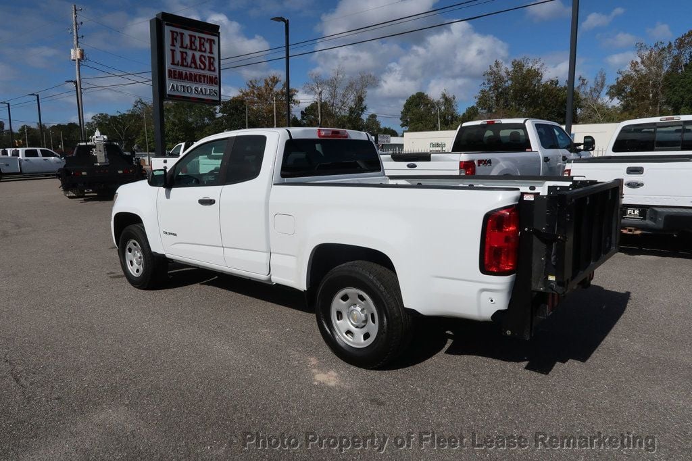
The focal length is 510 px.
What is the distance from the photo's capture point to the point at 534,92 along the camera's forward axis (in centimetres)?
5681

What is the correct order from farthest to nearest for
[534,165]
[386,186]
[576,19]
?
[576,19], [534,165], [386,186]

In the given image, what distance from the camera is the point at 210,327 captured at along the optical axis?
4.98m

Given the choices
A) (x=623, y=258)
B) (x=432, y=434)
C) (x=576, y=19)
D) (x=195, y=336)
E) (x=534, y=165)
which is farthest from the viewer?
(x=576, y=19)

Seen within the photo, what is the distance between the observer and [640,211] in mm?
6977

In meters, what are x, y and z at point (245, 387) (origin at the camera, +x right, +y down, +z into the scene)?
(-0.73, 1.14, 3.71)

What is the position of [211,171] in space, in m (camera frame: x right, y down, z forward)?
(-1.39, -0.61, 5.29)

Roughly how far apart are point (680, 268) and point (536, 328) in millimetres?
3691

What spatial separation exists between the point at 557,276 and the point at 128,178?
1838 centimetres

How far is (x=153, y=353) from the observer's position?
4352 mm

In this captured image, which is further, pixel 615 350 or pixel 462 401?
pixel 615 350

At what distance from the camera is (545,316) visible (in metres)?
3.43

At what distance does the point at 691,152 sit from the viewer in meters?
8.81

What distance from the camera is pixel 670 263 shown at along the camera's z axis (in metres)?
7.23

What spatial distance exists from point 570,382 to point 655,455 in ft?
2.93

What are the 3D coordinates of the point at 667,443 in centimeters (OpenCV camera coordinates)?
(186, 123, 296)

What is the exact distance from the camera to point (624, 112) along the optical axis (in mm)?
52312

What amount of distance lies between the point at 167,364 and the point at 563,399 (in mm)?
2994

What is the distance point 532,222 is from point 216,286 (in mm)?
4354

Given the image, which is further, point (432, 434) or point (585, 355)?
point (585, 355)

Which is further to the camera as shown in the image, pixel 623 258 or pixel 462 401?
pixel 623 258

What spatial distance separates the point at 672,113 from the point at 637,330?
51.7 metres

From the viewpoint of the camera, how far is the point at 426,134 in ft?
184
